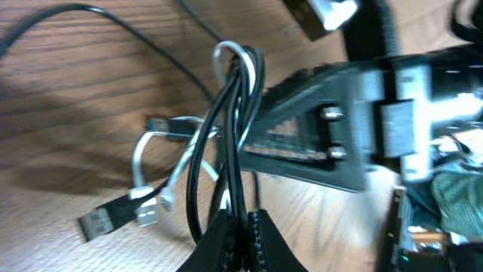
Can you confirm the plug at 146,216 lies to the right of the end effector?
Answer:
no
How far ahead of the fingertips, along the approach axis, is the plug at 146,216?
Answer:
58 mm
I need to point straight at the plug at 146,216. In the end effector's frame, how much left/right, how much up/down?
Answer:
left 67 mm; down 53 mm
